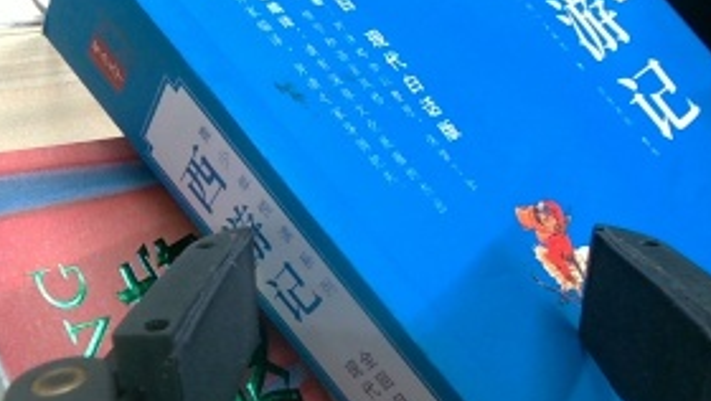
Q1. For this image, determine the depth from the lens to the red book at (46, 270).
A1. 0.106 m from the camera.

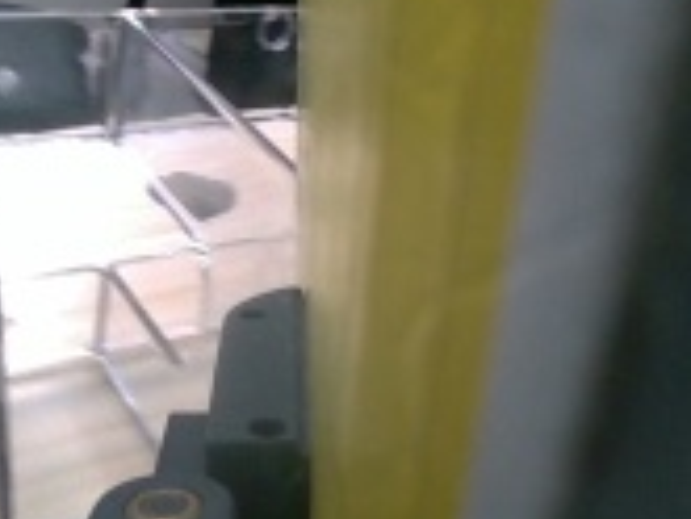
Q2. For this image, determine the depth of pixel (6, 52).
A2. 0.281 m from the camera.

